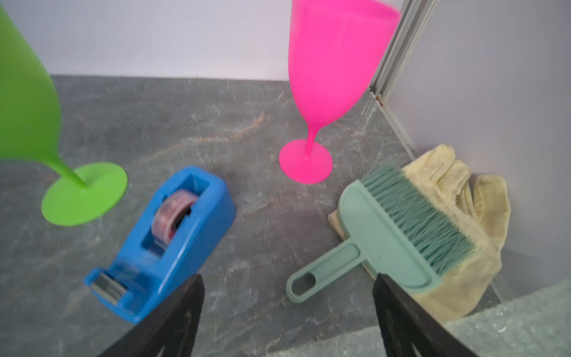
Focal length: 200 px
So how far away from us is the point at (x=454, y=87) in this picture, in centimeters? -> 30.6 cm
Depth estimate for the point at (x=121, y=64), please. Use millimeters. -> 352 mm
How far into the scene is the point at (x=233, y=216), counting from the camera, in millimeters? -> 210 mm
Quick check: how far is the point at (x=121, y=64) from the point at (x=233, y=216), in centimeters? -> 35.2 cm
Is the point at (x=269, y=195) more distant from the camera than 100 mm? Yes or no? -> yes
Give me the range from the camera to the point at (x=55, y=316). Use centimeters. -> 15.7 cm
